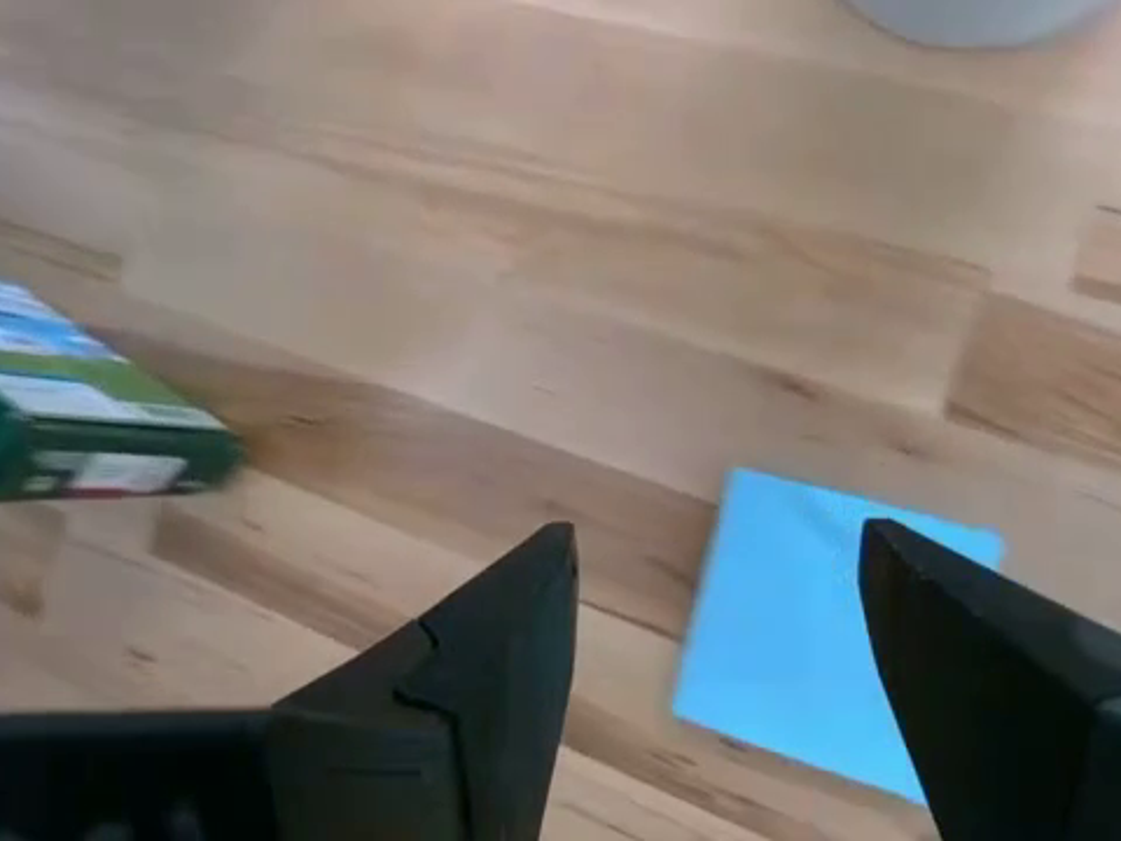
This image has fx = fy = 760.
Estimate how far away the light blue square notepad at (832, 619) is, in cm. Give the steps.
Actual size ≈ 7.5 cm
Opposite edges: (790, 755), (869, 500)
Apparent size = √((869 − 790)² + (755 − 500)²) = 267 px
Distance = focal length × actual size ÷ apparent size = 760 × 7.5 ÷ 267 = 21.3 cm
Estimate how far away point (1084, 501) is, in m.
0.202
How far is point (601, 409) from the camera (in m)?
0.235
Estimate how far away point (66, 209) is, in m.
0.290
